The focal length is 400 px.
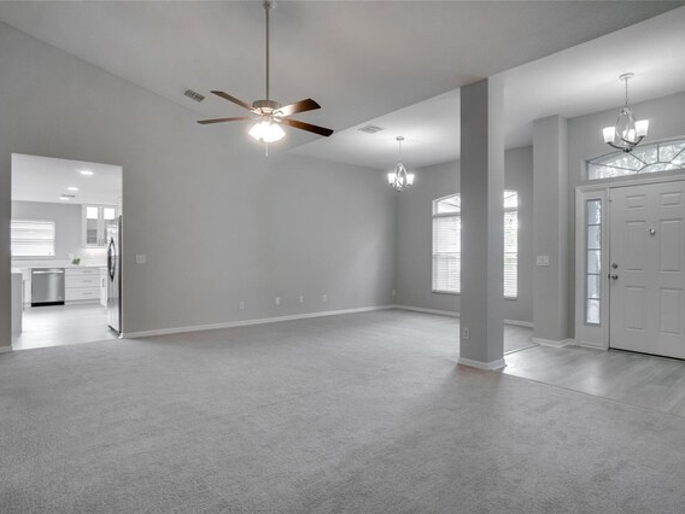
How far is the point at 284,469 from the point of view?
2.20m

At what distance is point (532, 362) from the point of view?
4.35 metres

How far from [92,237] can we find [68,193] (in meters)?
2.15

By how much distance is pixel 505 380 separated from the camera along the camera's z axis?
146 inches

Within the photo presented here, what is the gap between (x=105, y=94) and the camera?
5557 mm

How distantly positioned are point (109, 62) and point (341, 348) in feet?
15.9

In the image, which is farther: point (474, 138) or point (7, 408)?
point (474, 138)

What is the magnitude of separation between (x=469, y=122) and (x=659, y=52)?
172cm

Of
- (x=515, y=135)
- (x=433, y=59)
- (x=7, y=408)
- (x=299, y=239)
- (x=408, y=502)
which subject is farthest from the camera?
(x=299, y=239)

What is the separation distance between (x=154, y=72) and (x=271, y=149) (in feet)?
7.09

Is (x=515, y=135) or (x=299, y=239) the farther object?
(x=299, y=239)

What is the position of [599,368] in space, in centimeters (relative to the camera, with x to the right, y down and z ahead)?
(272, 118, 411)

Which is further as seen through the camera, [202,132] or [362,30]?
[202,132]

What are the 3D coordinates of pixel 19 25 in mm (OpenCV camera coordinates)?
(-3880, -2781, 4900)

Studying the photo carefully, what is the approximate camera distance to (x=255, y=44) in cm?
434

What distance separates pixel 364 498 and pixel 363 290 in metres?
6.62

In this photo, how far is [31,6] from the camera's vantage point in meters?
4.48

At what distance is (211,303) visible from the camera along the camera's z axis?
6.46 metres

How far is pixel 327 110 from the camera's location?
5313 millimetres

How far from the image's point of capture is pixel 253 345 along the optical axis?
5246mm

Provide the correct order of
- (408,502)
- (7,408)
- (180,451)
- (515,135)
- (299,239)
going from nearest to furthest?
(408,502) < (180,451) < (7,408) < (515,135) < (299,239)

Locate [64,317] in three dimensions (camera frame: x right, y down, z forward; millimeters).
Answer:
(-5179, 1136, 7567)

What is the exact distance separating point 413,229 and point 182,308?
5.00 m
